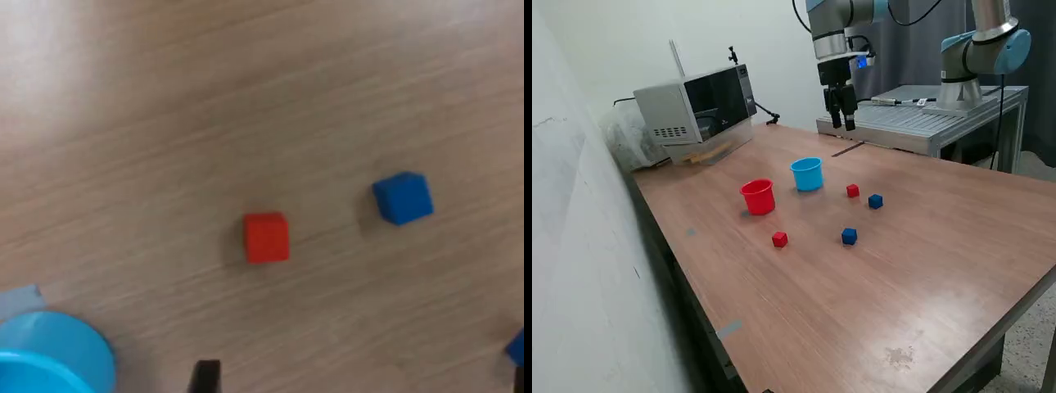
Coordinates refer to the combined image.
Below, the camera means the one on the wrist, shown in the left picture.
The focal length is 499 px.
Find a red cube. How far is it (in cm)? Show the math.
Location: (266, 237)
Edge pixels: (243, 239), (289, 236)
Apparent span = √((289 - 243)² + (239 - 236)²) = 46 px
True span ≈ 2.8 cm
Depth = focal length · true span / apparent span = 499 · 2.8 / 46 = 30.4 cm
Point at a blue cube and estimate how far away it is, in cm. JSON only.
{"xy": [403, 197], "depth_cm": 31.3}
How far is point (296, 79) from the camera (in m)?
0.317
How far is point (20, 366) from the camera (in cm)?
31.2
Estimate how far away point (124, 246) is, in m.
0.316
